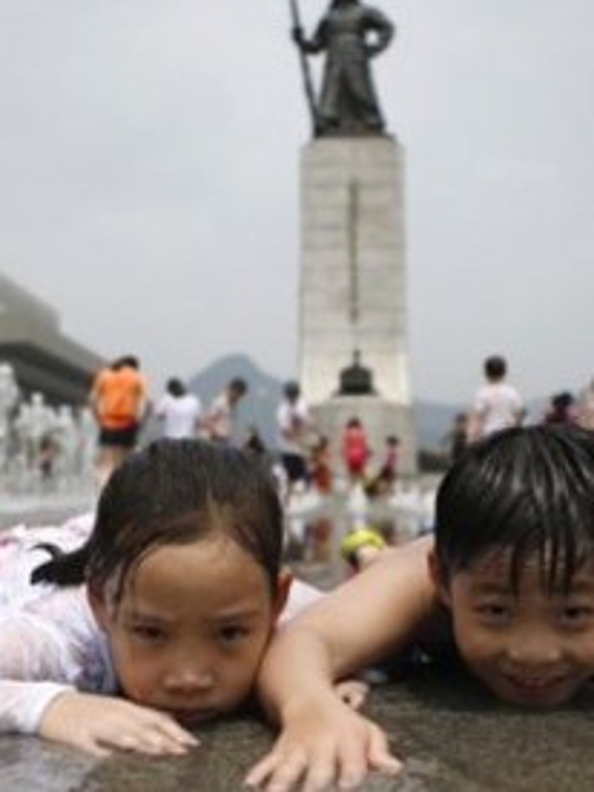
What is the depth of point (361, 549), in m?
3.579
